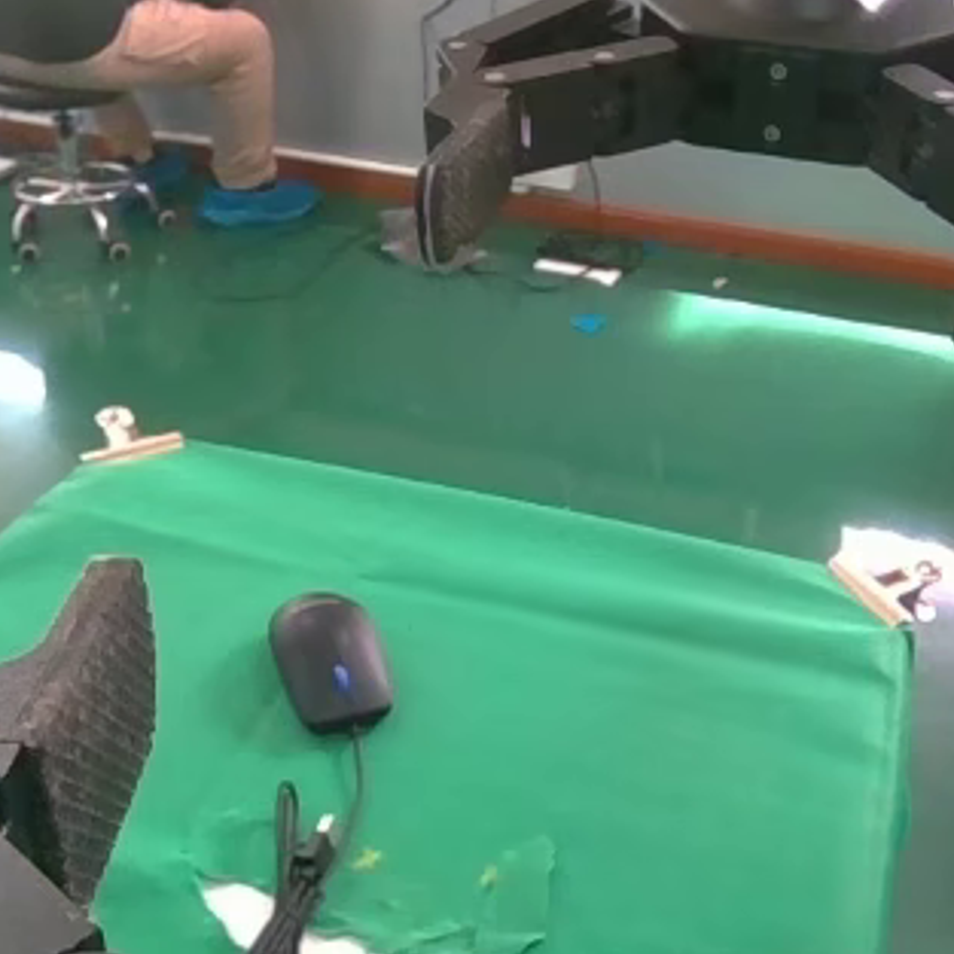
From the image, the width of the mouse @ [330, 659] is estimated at 5.8 cm.
